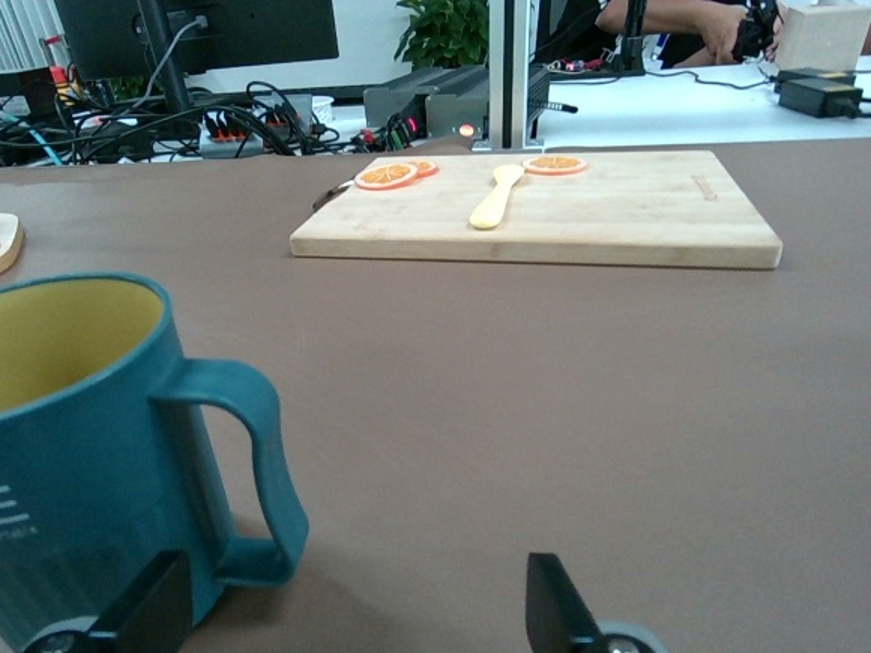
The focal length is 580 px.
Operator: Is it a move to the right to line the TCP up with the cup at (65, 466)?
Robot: nope
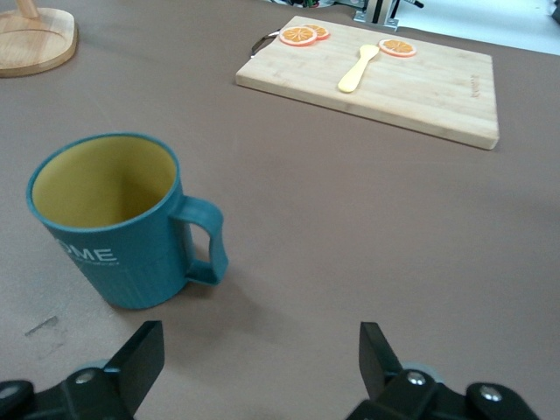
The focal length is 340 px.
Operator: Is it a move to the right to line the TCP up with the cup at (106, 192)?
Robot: nope
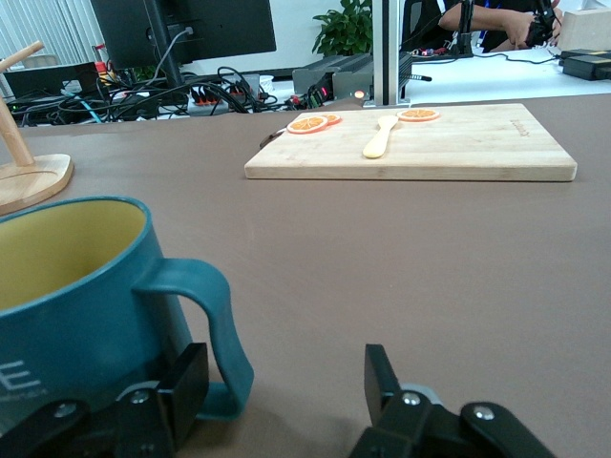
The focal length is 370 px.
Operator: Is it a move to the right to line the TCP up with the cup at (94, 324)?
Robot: nope
